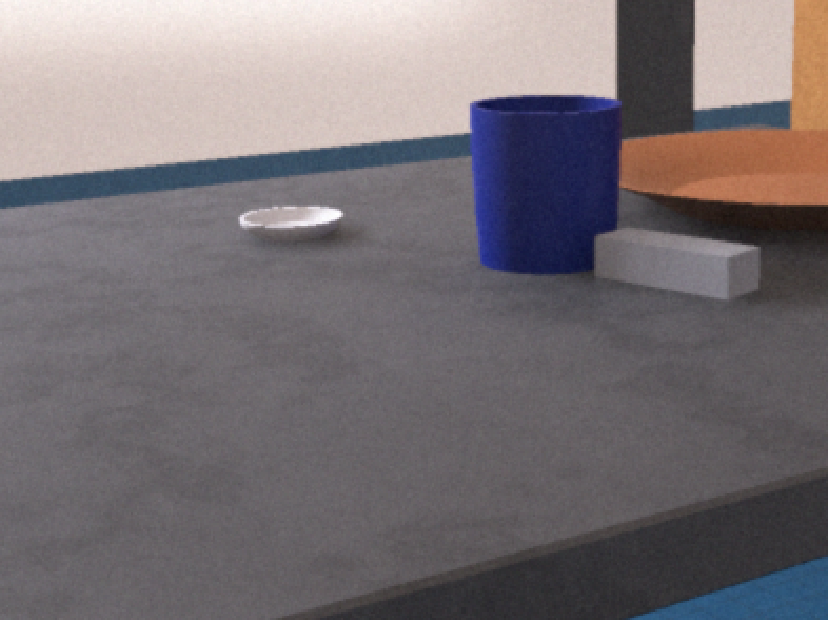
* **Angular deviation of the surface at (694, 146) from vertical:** 68°
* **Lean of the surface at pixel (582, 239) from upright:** 4°
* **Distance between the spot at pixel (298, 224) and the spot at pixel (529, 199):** 0.173 m
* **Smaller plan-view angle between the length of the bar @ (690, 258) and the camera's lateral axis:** 45°
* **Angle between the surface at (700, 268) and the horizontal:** 90°
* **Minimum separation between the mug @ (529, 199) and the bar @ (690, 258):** 0.007 m
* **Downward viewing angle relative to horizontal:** 15°
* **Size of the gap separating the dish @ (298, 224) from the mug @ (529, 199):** 0.075 m
